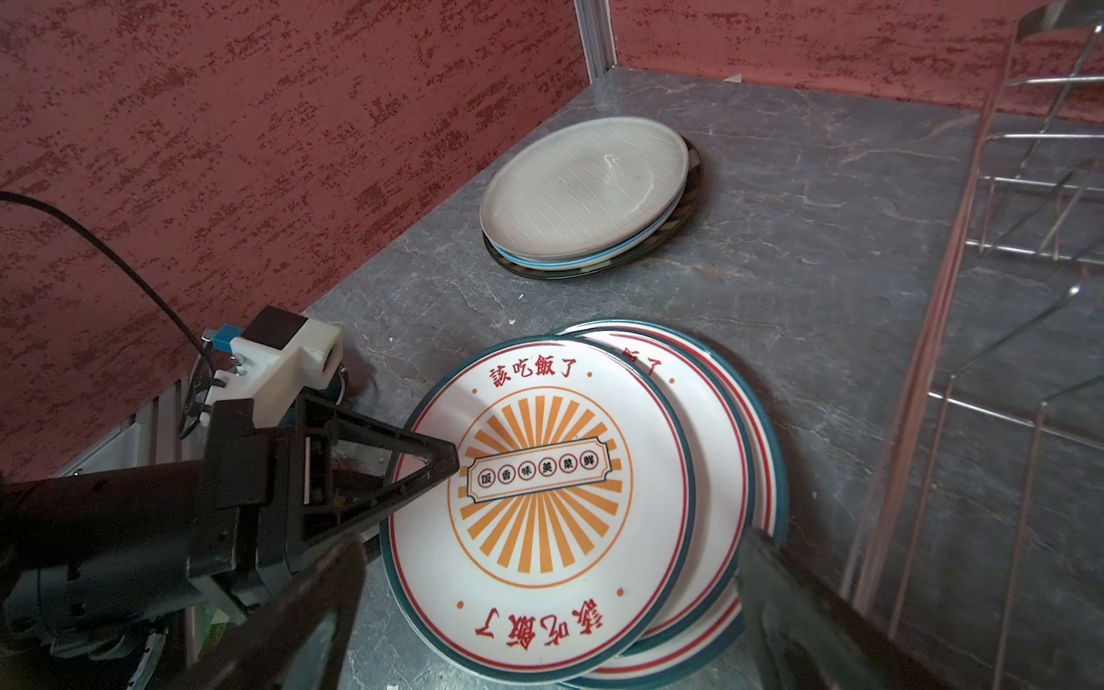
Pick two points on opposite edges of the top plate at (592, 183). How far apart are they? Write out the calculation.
Physical size ≈ 20.3 cm
Edge pixels: (483, 228), (686, 147)
Apparent size = sqrt((686 - 483)^2 + (228 - 147)^2) = 219 px
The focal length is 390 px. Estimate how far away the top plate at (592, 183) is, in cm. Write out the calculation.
Depth = focal length * physical size / apparent size = 390 * 20.3 / 219 = 36.2 cm
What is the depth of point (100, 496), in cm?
15.1
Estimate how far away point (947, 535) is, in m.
0.19
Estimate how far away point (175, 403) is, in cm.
46.4
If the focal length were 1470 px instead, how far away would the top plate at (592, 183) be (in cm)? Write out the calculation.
Depth = focal length * physical size / apparent size = 1470 * 20.3 / 219 = 136.3 cm
